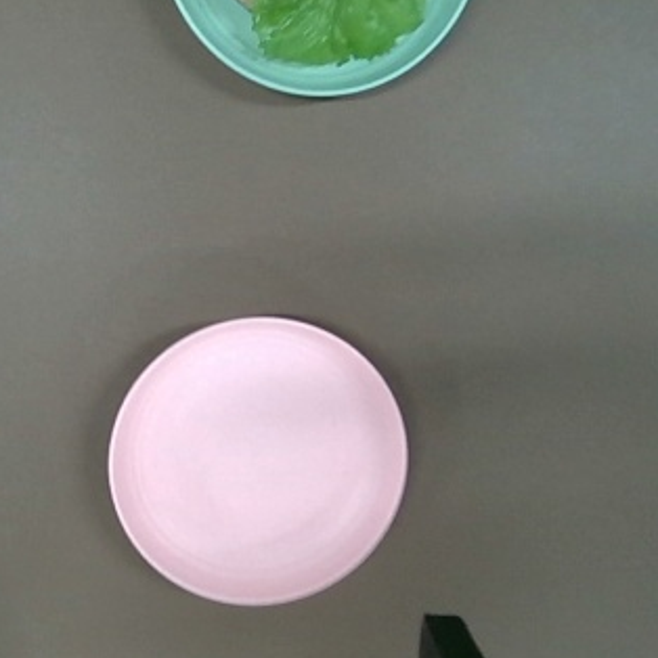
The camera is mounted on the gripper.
### Can I get the width of the pink plate @ (258, 436)?
199 millimeters

### How far does the light blue plate @ (216, 17) lie from the point of view of this shot?
504 millimeters

